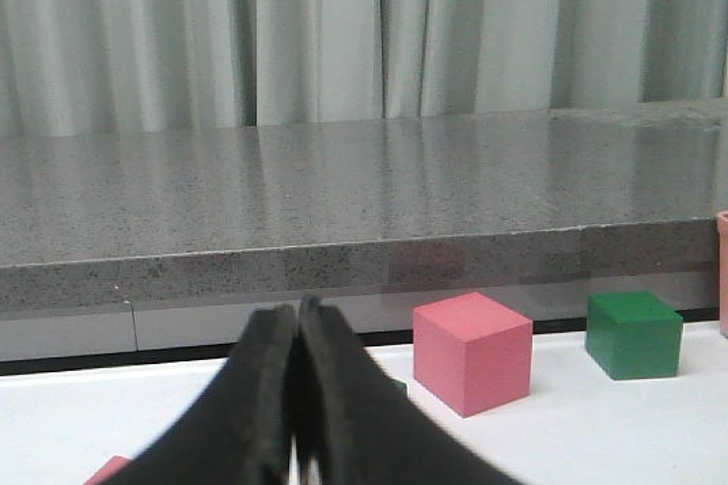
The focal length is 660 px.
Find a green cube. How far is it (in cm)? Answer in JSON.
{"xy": [633, 329], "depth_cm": 49.4}
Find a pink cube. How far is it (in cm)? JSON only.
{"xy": [473, 343], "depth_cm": 45.7}
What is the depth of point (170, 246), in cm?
55.5
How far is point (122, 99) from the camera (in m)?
1.151
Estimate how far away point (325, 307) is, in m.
0.120
